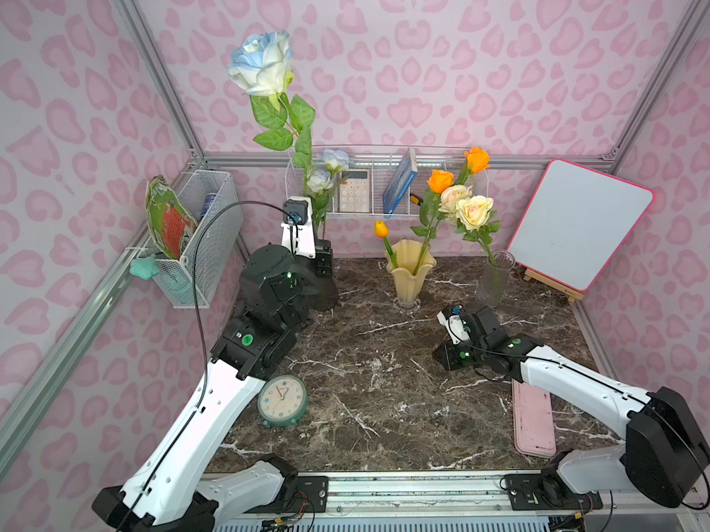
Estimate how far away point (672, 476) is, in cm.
41.4
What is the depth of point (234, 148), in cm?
95.6
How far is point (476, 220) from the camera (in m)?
0.680
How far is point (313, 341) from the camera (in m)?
1.010
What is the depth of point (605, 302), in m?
1.060
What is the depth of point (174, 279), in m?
0.741
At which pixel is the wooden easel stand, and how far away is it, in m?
(572, 295), 1.075 m
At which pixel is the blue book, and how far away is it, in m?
(398, 187), 0.913 m
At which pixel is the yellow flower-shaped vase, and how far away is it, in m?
(407, 283), 0.940 m
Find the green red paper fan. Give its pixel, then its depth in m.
(170, 223), 0.769 m
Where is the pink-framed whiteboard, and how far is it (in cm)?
(571, 227), 92.6 cm
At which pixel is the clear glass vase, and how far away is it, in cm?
(500, 261), 100.2 cm
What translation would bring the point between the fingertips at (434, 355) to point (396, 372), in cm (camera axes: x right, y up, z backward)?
-9.2, -7.0, -9.7
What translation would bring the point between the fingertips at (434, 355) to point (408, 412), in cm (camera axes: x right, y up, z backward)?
-6.3, -15.6, -2.5
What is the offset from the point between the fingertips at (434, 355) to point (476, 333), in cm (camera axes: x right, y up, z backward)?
6.2, 8.1, 17.1
